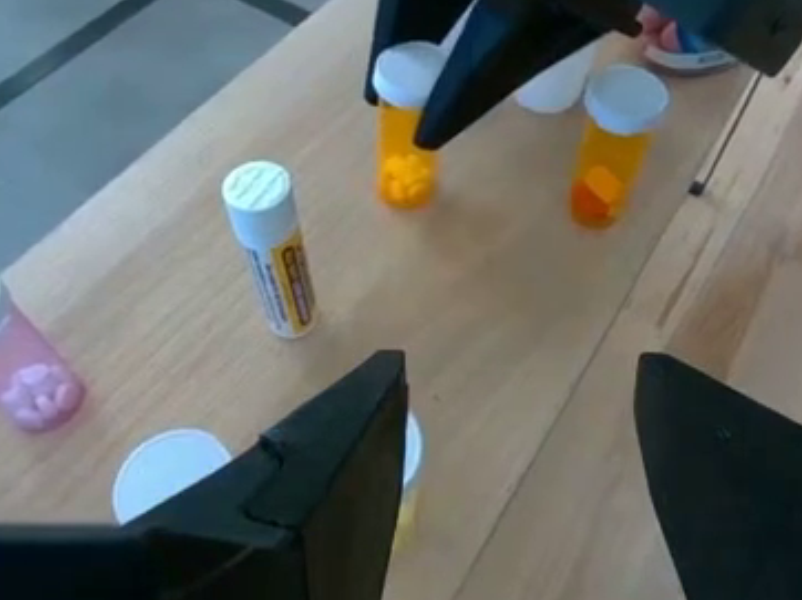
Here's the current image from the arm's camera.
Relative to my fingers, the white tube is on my left.
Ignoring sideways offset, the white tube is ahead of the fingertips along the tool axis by 9.6 centimetres.
